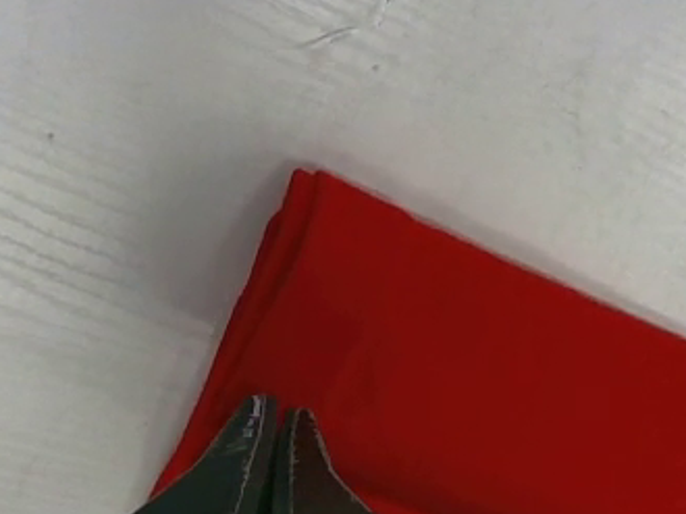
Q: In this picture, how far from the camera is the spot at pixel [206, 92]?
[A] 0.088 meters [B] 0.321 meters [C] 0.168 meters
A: C
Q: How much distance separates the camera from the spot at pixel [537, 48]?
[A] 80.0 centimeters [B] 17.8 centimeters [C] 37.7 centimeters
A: B
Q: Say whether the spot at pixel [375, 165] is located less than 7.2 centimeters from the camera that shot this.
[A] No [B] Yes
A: A
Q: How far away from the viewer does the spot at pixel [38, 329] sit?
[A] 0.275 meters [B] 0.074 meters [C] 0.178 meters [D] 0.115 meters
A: C
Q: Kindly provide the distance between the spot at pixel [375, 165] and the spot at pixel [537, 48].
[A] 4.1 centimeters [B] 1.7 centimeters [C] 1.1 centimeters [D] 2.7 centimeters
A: A
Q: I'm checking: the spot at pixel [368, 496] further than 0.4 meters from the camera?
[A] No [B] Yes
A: A
